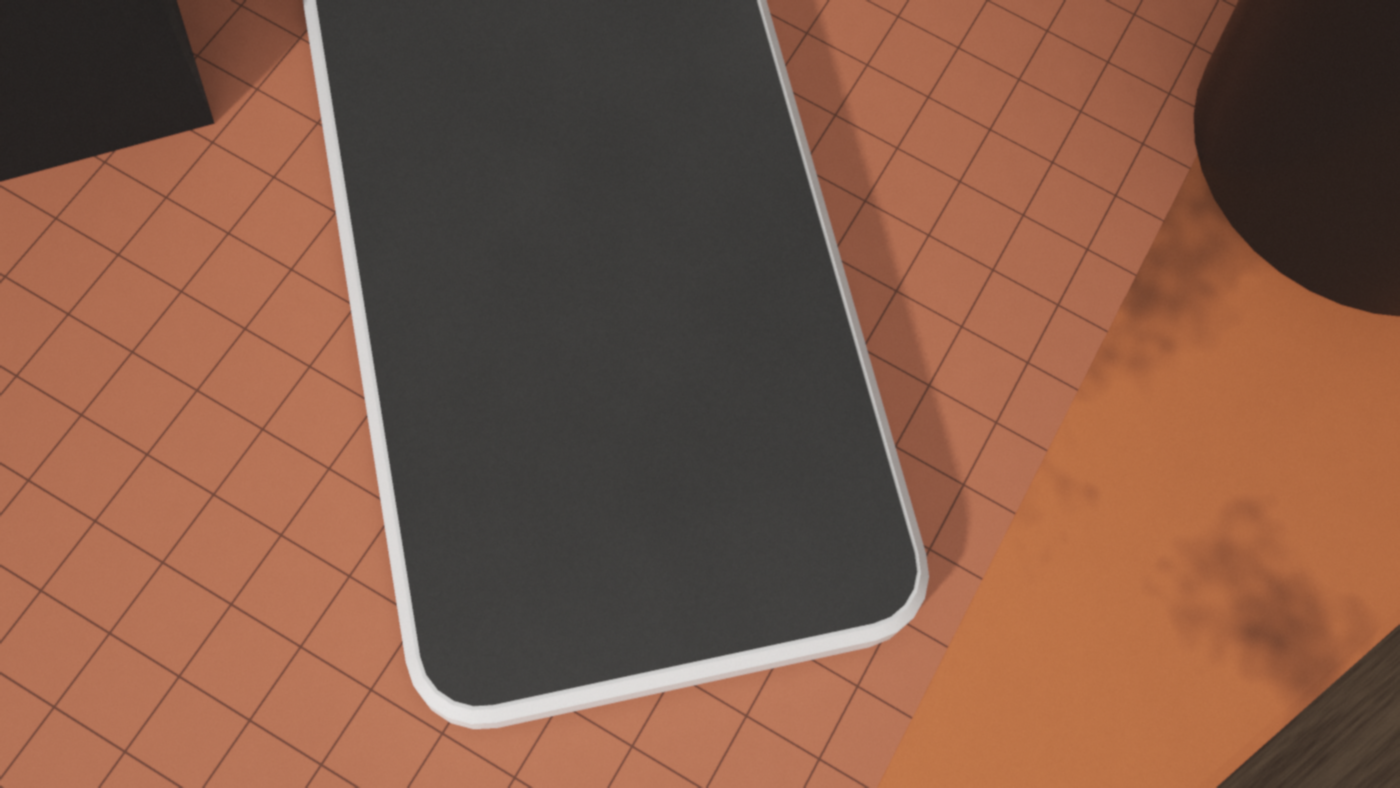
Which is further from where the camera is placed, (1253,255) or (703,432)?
(1253,255)

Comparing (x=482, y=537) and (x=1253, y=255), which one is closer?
(x=482, y=537)

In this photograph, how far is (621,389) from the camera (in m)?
0.201

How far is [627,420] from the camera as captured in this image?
0.653 ft

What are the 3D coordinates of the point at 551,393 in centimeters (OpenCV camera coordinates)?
(-2.1, 0.0, 20.0)

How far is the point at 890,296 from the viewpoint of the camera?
0.717ft

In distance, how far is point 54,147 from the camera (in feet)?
0.692

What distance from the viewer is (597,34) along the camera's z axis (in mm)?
222

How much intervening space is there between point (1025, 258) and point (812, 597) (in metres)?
0.068

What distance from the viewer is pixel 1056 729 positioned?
19.7 cm

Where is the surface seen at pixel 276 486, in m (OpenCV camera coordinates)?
(-0.060, 0.013, 0.200)

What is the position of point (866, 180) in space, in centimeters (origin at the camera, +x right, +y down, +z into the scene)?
(2.7, -3.4, 22.6)

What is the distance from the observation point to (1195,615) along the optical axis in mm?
204

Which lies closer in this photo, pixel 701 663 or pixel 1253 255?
pixel 701 663

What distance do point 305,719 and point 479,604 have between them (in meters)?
0.028

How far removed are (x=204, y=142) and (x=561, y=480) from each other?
8.0 centimetres

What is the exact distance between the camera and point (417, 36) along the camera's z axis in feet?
0.719

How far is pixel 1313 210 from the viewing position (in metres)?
0.208

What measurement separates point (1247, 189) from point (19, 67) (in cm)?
18.0

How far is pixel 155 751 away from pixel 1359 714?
89.2 centimetres

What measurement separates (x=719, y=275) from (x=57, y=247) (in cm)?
9.9
